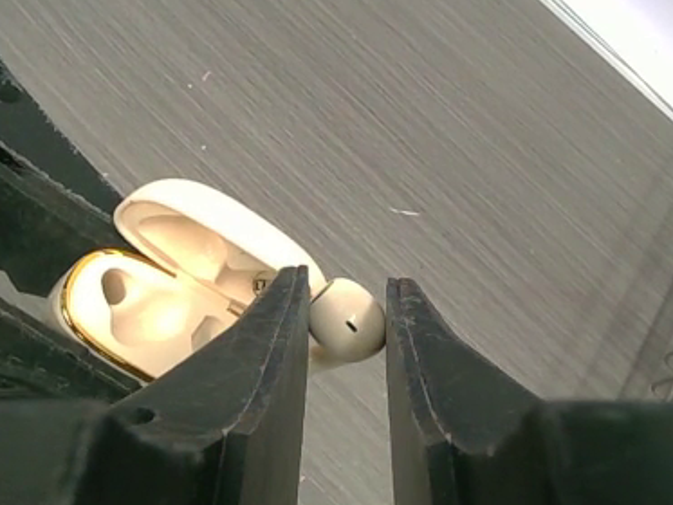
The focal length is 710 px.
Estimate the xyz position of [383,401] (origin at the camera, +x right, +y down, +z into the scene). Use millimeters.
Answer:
(31, 97, 471)

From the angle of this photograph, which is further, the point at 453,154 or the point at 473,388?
the point at 453,154

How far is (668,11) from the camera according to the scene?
0.669 meters

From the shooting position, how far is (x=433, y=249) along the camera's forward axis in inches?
21.18

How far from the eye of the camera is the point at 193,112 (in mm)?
522

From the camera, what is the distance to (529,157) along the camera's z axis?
0.611m

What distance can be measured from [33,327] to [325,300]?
0.058 metres

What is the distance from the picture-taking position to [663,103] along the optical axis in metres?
0.710

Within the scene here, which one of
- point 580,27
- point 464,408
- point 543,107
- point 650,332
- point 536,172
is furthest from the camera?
point 580,27

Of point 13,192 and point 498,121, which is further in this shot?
point 498,121

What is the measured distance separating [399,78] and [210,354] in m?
0.535

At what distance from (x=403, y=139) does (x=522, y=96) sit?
146 mm

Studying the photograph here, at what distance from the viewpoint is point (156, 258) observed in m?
0.154

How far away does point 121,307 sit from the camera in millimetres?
151

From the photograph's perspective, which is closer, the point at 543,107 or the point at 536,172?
the point at 536,172

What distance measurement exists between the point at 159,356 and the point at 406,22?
1.800ft

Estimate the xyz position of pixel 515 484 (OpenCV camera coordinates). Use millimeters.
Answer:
(9, 12, 36)

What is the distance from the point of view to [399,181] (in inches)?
21.84

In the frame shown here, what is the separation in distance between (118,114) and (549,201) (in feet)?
1.165

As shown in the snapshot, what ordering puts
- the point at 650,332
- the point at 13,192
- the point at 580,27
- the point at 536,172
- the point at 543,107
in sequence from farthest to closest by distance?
1. the point at 580,27
2. the point at 543,107
3. the point at 536,172
4. the point at 650,332
5. the point at 13,192

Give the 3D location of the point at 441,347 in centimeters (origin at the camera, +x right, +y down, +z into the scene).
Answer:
(1.5, 1.3, 10.1)

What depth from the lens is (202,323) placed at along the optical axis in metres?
0.157

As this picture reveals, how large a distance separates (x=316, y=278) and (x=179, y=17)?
1.511 feet
